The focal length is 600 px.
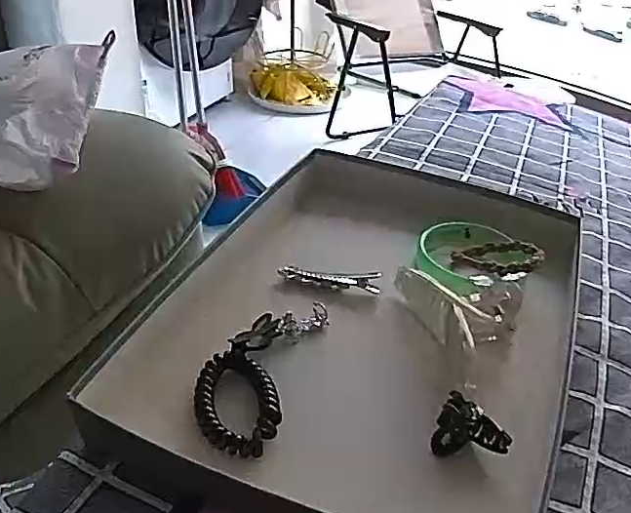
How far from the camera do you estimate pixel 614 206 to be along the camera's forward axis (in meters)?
0.51

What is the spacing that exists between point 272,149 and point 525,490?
1695 mm

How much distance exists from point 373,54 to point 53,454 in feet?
4.74

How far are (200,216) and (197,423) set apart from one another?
0.41 m

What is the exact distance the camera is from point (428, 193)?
0.44 metres

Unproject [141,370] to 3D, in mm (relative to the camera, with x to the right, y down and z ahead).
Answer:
(-87, 56, 290)

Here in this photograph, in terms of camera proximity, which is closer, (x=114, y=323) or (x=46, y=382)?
(x=46, y=382)

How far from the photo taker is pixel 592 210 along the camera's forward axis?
0.50 metres

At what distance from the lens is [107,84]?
117.4cm

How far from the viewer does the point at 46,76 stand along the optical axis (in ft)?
2.07

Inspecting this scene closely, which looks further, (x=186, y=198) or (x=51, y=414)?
(x=186, y=198)

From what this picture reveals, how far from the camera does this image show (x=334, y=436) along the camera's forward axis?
0.28 meters

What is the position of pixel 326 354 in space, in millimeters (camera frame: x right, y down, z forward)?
(6, 52, 321)

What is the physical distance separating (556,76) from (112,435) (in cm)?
233.8

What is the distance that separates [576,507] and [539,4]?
2254mm

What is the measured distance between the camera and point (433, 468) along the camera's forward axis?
0.861 ft

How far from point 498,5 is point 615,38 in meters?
0.46

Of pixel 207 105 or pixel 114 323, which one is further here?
pixel 207 105

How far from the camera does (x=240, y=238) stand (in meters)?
0.38

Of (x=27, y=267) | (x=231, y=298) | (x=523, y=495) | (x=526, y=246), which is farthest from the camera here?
(x=27, y=267)

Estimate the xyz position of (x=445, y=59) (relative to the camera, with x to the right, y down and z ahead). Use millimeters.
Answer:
(442, -674, 1936)

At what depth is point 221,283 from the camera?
358 mm

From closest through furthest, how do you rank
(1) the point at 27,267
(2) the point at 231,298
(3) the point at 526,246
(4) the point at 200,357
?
(4) the point at 200,357 → (2) the point at 231,298 → (3) the point at 526,246 → (1) the point at 27,267
